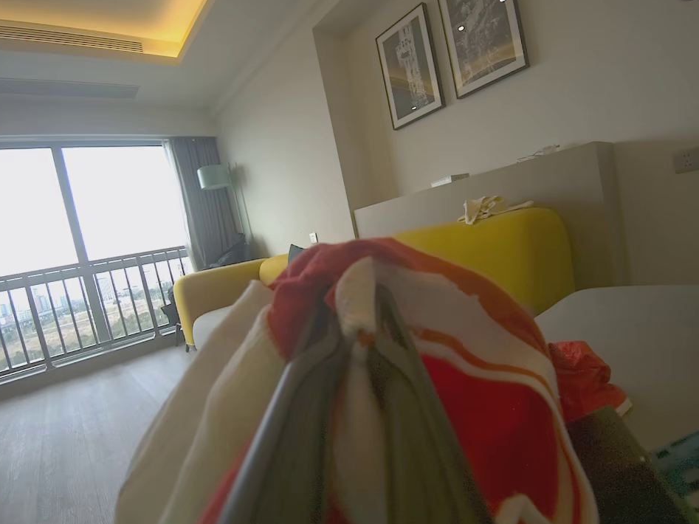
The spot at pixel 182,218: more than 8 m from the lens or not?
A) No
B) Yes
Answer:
A
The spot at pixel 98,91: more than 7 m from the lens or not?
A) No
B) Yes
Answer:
A
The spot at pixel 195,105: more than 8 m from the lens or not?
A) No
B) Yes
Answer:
A
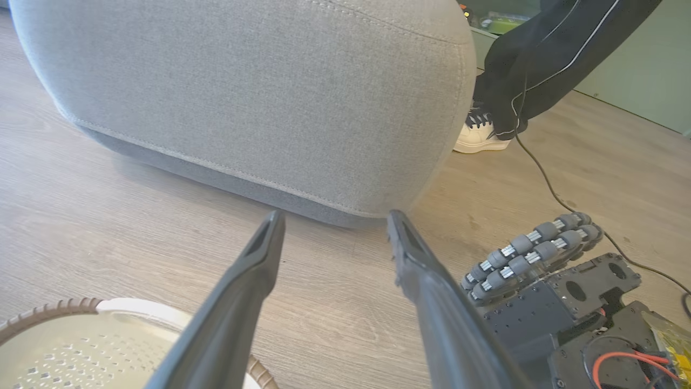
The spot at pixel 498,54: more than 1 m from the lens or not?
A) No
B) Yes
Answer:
A
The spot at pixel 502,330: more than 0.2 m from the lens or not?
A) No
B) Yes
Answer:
B
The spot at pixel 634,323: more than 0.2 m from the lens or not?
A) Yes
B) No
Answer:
A
